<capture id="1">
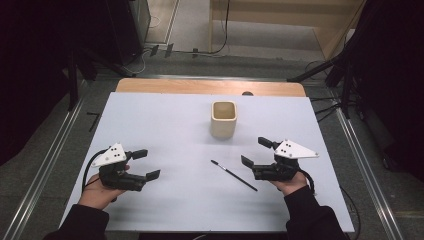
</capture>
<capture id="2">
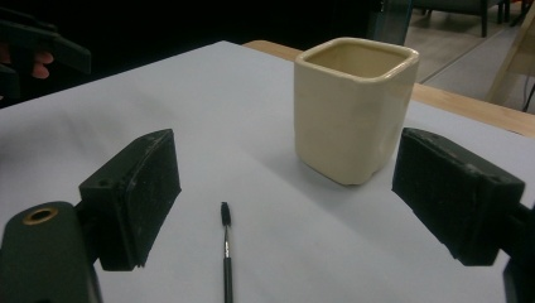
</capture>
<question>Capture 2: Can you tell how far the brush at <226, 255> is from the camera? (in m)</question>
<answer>Around 0.207 meters</answer>
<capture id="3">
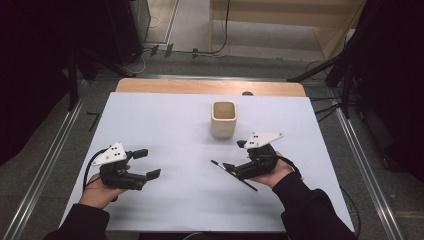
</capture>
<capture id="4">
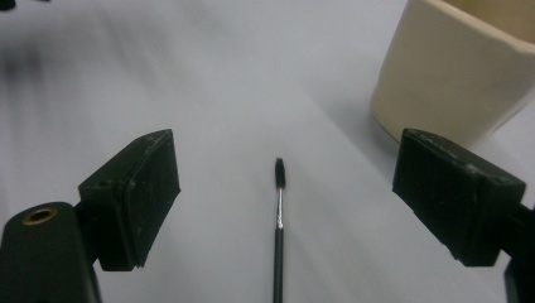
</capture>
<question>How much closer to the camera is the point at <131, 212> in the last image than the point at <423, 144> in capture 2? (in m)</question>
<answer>0.021 meters</answer>
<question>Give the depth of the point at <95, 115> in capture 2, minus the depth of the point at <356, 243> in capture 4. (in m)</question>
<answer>0.220 meters</answer>
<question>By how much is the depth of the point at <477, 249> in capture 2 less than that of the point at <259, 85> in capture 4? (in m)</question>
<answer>0.196 meters</answer>
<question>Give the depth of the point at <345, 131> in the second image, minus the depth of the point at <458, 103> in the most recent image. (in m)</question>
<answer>0.059 meters</answer>
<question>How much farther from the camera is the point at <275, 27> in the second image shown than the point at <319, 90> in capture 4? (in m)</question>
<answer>0.694 meters</answer>
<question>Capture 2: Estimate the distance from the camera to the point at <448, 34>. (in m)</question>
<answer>Around 2.577 meters</answer>
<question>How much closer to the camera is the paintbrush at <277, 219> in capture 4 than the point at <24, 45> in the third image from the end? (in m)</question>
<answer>0.072 meters</answer>
